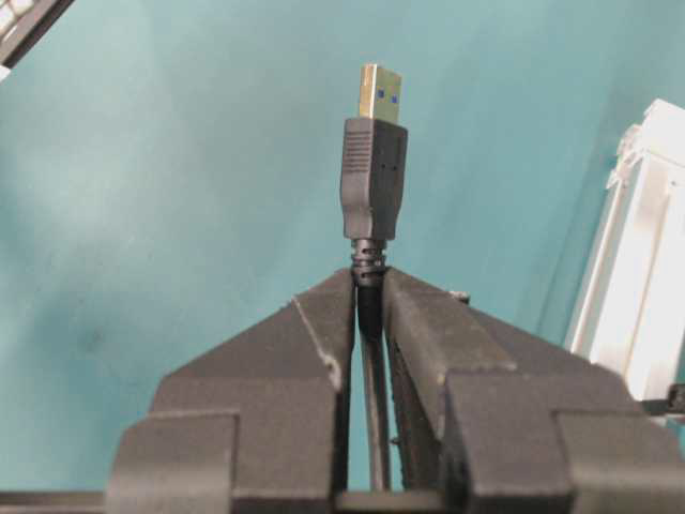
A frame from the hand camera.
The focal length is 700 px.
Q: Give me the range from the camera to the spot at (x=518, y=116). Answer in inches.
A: 11.4 inches.
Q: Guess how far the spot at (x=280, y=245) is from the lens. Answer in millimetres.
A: 254 millimetres.
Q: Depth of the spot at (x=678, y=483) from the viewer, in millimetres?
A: 66 millimetres.
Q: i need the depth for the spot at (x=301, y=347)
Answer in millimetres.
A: 92 millimetres.
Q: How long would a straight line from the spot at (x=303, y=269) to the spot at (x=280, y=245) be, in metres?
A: 0.012 metres.
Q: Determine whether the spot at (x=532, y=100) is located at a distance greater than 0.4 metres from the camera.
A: Nope.
